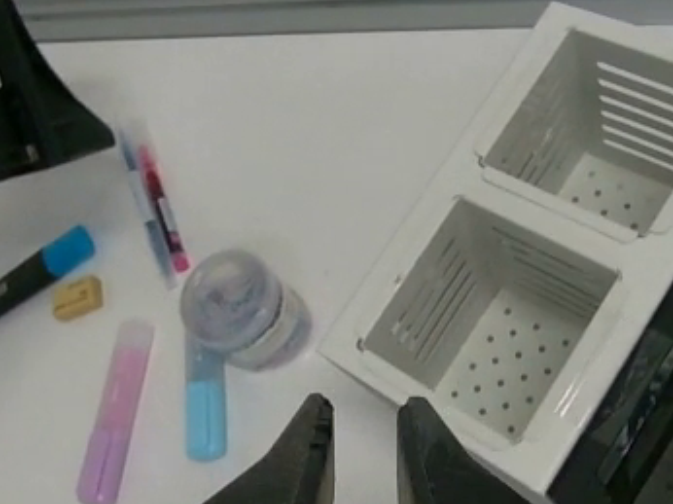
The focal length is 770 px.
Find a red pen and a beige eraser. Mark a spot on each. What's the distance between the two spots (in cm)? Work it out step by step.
Red pen: at (156, 191), depth ≈ 54.0 cm
Beige eraser: at (78, 296), depth ≈ 52.0 cm
Gap in the image plane ≈ 8.8 cm
Depth gap = 54.0 − 52.0 = 2.0 cm
Total distance = √(gap in the image plane² + depth gap²) = √(8.8² + 2.0²) = 9.0 cm
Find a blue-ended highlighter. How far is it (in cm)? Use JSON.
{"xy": [69, 250], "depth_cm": 53.5}
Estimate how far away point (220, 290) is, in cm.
43.9
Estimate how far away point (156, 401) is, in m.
0.481
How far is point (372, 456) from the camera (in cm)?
42.3
